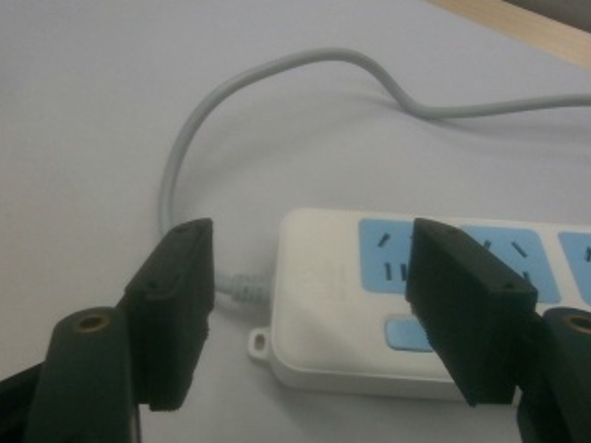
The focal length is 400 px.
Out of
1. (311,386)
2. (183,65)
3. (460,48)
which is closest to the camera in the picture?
(311,386)

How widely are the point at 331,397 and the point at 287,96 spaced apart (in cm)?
18.4

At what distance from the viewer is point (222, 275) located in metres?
0.169

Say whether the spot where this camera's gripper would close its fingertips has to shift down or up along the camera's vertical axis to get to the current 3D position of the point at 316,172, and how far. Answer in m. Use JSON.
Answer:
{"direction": "up", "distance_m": 0.034}

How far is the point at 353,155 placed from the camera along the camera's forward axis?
23.6 cm

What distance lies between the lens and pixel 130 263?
18.7cm

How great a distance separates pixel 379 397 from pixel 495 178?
0.471 feet

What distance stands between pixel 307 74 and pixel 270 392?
20.7cm

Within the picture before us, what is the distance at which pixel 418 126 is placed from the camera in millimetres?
254

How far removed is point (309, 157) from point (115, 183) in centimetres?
10.9

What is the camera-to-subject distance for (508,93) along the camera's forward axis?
10.95 inches

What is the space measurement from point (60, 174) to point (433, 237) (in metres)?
0.206

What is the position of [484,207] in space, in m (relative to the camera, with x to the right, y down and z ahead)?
(0.101, -0.007, 0.220)

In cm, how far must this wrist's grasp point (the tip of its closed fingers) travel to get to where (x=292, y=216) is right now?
6.1

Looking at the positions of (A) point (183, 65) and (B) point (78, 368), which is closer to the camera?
(B) point (78, 368)

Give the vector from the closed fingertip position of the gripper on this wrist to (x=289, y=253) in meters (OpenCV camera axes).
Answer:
(-0.006, 0.006, 0.049)

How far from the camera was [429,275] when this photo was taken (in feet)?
0.299

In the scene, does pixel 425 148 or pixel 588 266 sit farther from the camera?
pixel 425 148

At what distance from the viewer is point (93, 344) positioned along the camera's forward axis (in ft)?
0.202

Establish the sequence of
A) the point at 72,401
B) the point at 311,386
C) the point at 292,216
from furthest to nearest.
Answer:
the point at 292,216 → the point at 311,386 → the point at 72,401

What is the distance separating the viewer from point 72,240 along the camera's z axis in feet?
0.630

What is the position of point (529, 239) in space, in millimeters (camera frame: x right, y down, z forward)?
(97, 7, 172)

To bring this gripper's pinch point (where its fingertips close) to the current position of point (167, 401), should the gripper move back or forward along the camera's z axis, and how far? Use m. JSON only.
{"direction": "back", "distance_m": 0.041}

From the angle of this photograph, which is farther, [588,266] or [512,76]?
[512,76]

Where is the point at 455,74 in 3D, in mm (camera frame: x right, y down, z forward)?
(112, -103, 286)

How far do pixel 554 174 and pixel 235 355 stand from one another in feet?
0.675

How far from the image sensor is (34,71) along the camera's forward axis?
26.5 centimetres
